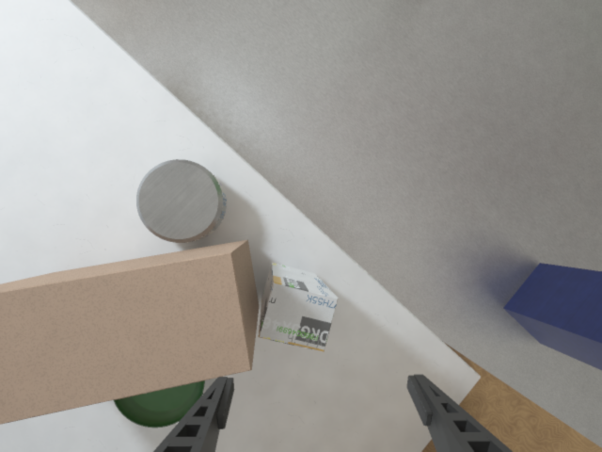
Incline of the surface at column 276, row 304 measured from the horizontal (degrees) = 0
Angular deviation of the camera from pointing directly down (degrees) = 6
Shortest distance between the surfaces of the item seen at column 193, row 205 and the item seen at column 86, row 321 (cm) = 1
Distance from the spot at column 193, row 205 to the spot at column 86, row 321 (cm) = 14
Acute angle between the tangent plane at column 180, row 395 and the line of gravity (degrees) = 90
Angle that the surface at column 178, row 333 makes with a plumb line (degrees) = 90
